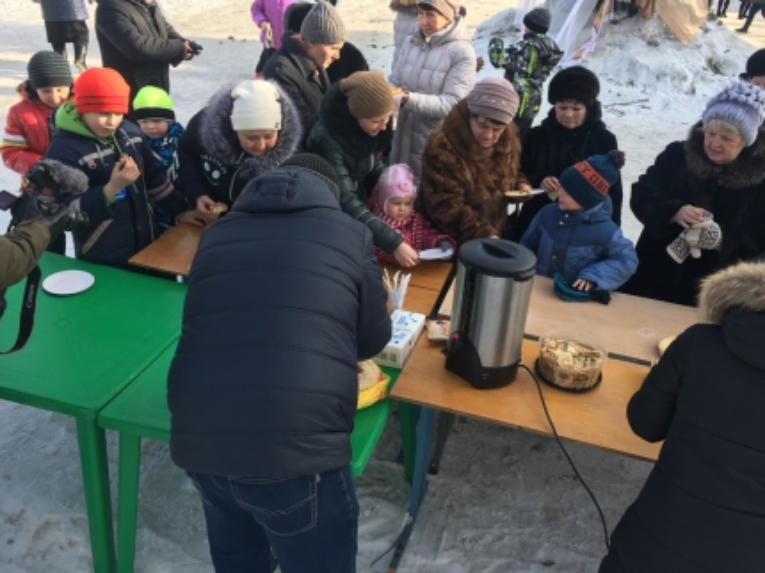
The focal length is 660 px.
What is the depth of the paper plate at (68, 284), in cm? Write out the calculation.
Edge pixels: (41, 286), (94, 279)
Physical span ~ 24.5 cm
Span in the image = sqrt((94 - 41)**2 + (286 - 279)**2) = 53 px
Distance from the camera = focal length * physical span / span in the image = 660 * 24.5 / 53 = 305.1 cm
